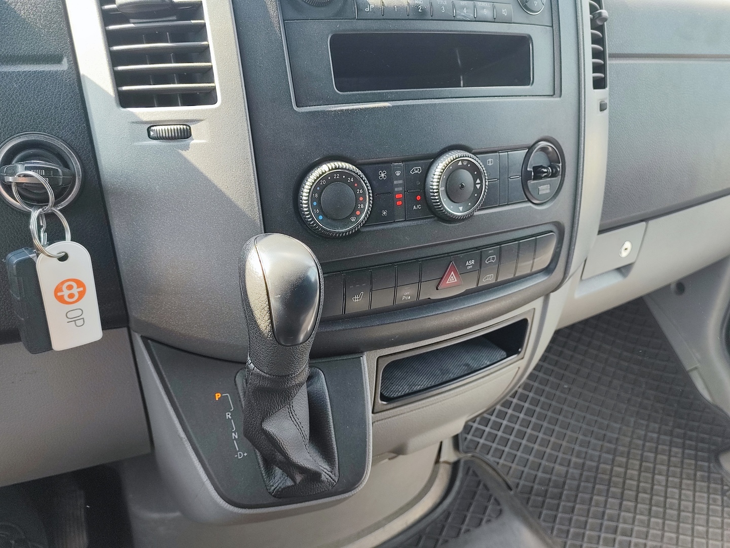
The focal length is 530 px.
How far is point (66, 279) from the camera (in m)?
0.287
